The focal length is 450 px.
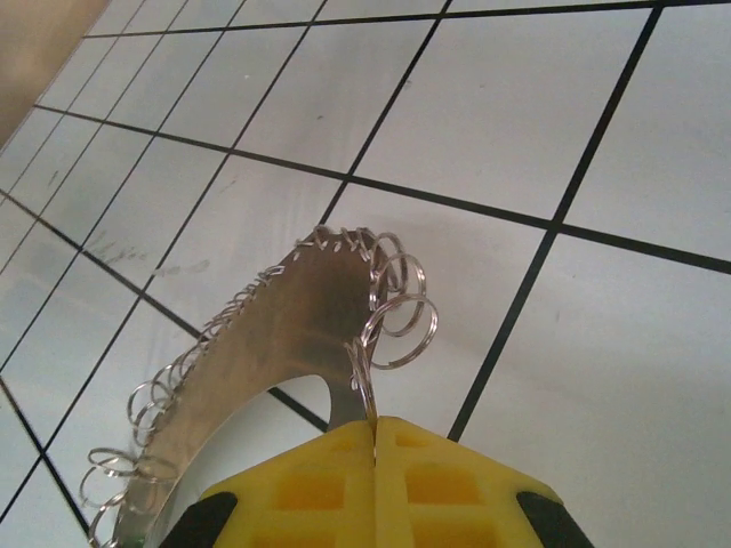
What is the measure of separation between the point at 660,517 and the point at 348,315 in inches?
4.37

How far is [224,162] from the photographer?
273mm

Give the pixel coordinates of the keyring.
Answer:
(286, 330)

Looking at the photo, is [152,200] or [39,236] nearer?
[152,200]

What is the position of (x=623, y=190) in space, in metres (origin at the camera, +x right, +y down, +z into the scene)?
(0.086, -0.030, 0.149)

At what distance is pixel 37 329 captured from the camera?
304mm

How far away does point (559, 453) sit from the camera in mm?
128

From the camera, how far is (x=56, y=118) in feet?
1.519

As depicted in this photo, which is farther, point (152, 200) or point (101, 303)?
point (152, 200)

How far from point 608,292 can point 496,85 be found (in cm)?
10.6

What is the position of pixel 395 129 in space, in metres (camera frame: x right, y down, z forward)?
(0.014, -0.071, 0.213)

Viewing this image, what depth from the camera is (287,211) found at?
8.93 inches

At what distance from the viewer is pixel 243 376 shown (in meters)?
0.193

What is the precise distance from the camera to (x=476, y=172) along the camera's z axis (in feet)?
0.593

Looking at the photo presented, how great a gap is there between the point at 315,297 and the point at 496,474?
0.418ft

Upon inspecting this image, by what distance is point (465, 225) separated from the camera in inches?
6.83

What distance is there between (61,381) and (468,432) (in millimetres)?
245
